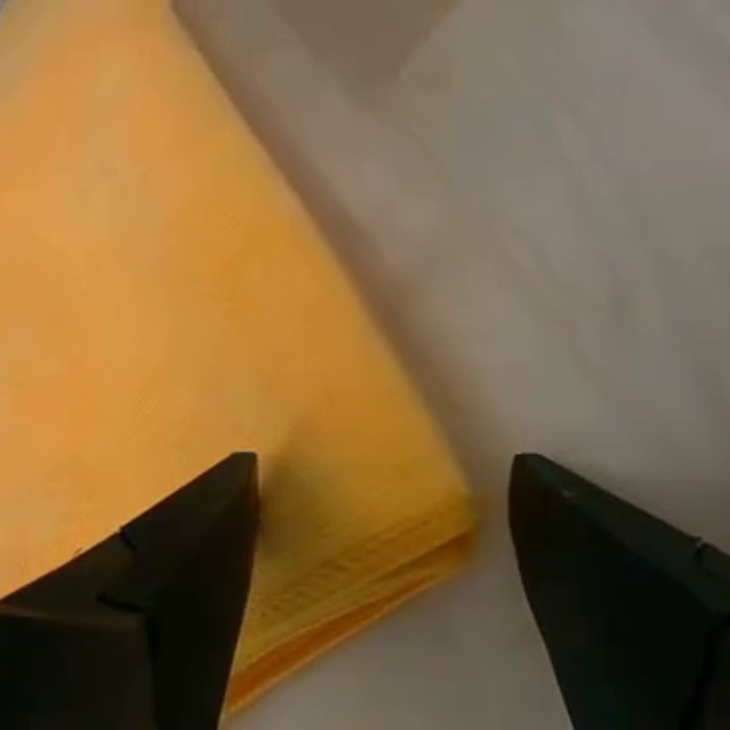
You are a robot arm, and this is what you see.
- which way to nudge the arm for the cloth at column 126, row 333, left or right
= left
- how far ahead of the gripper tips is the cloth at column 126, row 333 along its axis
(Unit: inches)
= 2.2
